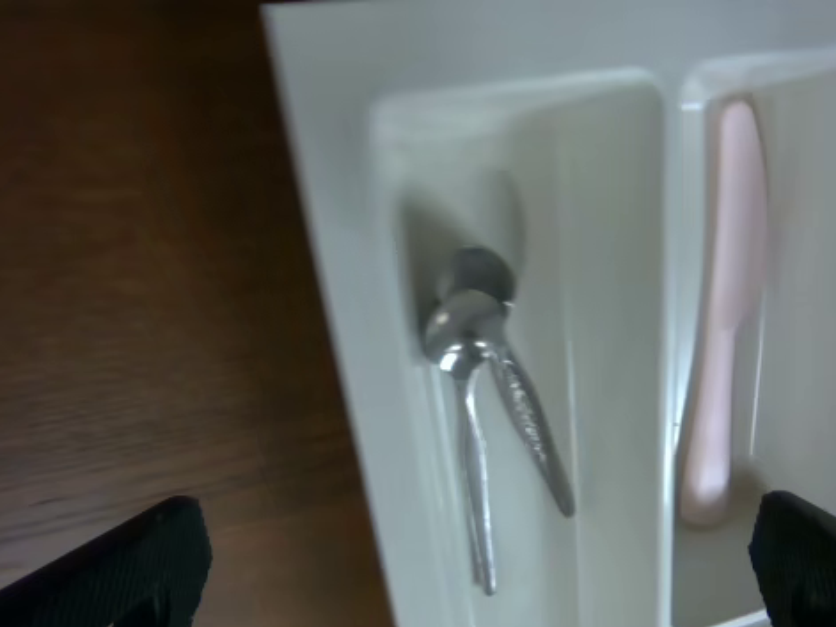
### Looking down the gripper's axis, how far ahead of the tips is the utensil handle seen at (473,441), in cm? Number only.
10.5

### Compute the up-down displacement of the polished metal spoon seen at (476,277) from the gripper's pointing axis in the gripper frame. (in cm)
up: 0.4

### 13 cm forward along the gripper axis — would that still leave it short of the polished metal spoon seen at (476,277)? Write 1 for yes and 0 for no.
0

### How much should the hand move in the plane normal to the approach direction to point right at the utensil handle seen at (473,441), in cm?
left: 0.4, down: 6.4

